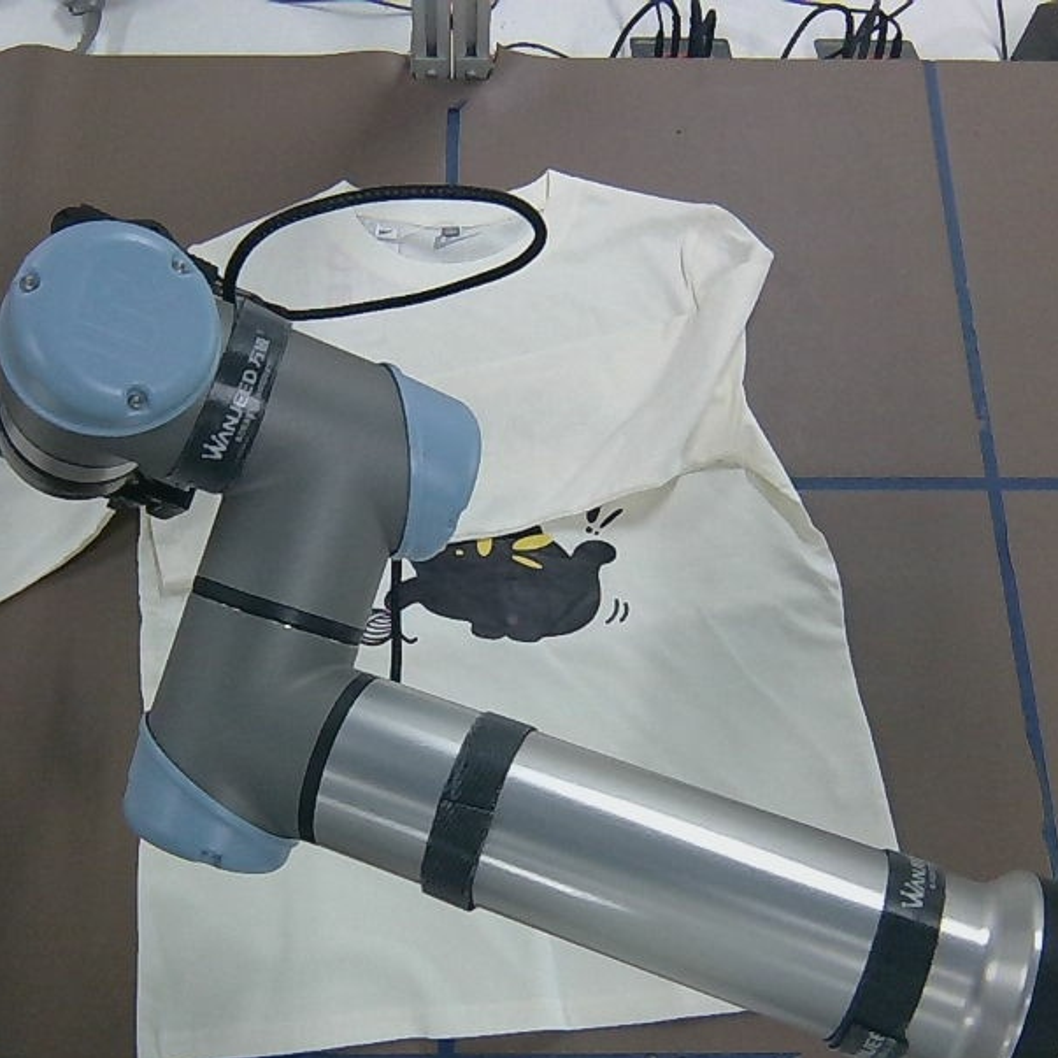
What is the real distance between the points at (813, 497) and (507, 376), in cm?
24.4
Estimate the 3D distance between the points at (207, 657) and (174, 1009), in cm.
35.9
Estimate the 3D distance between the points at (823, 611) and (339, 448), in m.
0.480
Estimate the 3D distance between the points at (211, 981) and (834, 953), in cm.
45.8
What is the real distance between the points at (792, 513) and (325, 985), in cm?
46.1
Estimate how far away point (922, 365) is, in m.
0.941
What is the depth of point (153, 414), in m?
0.451
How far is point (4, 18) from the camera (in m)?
1.195
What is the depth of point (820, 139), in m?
1.020
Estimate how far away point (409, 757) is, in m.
0.476
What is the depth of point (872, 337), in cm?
94.6
